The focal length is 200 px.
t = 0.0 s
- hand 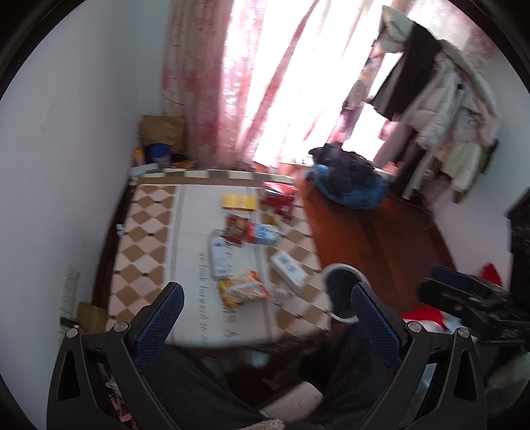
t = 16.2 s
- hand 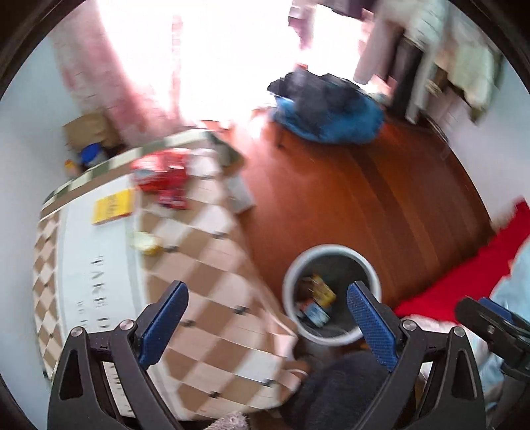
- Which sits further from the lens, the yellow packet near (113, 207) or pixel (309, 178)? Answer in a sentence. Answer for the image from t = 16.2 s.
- Between the yellow packet near (113, 207) and pixel (309, 178), the one that lies farther from the camera is pixel (309, 178).
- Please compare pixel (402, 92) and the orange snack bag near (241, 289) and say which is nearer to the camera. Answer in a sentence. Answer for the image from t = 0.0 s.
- Depth-wise, of pixel (402, 92) and the orange snack bag near (241, 289), the nearer is the orange snack bag near (241, 289).
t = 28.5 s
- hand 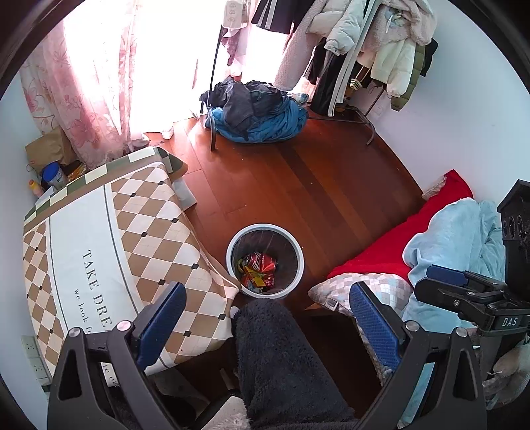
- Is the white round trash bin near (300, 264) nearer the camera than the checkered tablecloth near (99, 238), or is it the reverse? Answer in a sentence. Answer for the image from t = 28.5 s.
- Of the white round trash bin near (300, 264) and the checkered tablecloth near (99, 238), nearest the camera position is the checkered tablecloth.
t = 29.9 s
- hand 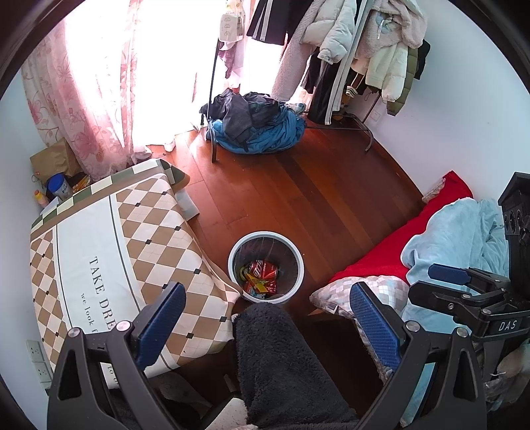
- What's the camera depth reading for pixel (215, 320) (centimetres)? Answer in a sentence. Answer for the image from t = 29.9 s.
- The depth of pixel (215, 320) is 38.8 cm.
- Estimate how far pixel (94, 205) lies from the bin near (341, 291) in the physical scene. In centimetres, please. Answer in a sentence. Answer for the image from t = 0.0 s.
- The bin near (341, 291) and pixel (94, 205) sit about 122.7 cm from each other.
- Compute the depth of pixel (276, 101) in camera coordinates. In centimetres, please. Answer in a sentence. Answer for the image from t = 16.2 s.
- The estimated depth of pixel (276, 101) from the camera is 88.7 cm.
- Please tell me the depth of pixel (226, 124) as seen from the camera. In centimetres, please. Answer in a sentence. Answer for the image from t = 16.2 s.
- The photo places pixel (226, 124) at a depth of 102.6 cm.
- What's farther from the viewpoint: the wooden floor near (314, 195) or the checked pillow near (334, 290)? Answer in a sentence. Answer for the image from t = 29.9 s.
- Of the wooden floor near (314, 195) and the checked pillow near (334, 290), the more distant from the viewpoint is the wooden floor.
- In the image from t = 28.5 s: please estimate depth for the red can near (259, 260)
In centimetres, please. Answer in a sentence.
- The depth at the red can near (259, 260) is 78.9 cm.
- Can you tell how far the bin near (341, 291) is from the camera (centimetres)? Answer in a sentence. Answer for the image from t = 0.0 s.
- The bin near (341, 291) has a depth from the camera of 88.7 cm.
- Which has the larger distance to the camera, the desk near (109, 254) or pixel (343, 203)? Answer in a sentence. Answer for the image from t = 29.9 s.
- Of the desk near (109, 254) and pixel (343, 203), the one with the larger depth is pixel (343, 203).
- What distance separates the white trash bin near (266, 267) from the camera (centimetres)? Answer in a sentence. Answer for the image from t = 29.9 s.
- In camera coordinates, the white trash bin near (266, 267) has a depth of 81.3 cm.
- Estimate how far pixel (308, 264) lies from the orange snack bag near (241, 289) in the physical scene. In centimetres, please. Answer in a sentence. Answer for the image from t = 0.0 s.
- Between the orange snack bag near (241, 289) and pixel (308, 264), the distance is 21.4 cm.
